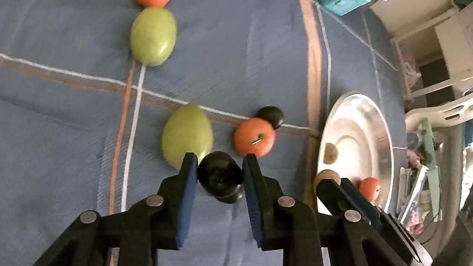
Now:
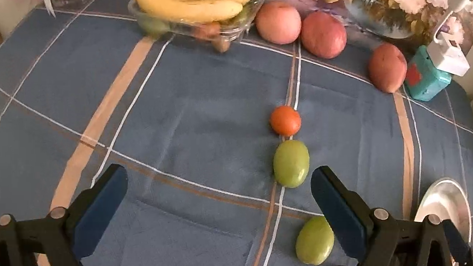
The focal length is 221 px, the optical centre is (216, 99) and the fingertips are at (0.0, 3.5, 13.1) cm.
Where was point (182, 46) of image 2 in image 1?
out of view
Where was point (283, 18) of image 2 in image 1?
out of view
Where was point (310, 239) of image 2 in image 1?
[179, 134]
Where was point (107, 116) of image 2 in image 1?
out of view
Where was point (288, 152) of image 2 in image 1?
[146, 18]
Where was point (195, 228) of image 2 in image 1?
[43, 121]
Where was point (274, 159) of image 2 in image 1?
[131, 29]
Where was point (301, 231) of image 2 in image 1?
[167, 124]
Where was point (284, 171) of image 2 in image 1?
[140, 40]
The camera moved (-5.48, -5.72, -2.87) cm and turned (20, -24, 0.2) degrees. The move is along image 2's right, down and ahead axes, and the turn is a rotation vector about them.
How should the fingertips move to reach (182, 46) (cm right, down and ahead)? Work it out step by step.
Match in image 1: out of view, so can't triangulate
Depth by eye ≈ 32.7 cm
Right of the camera ≈ -5.2 cm
Down from the camera ≈ -8.2 cm
From the fingertips = (right, down, depth) − fingertips = (-5.2, -8.2, 32.7) − (0.0, 3.5, 13.1) = (-5.2, -11.7, 19.6) cm
If I closed now, would that point be between the fingertips? no
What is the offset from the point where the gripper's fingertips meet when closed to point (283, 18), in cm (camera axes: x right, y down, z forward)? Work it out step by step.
Match in image 1: out of view, so can't triangulate
Depth by eye ≈ 30.8 cm
Right of the camera ≈ 10.1 cm
Down from the camera ≈ -12.4 cm
From the fingertips = (right, down, depth) − fingertips = (10.1, -12.4, 30.8) − (0.0, 3.5, 13.1) = (10.1, -15.9, 17.7) cm
If I closed now, would that point be between the fingertips? no
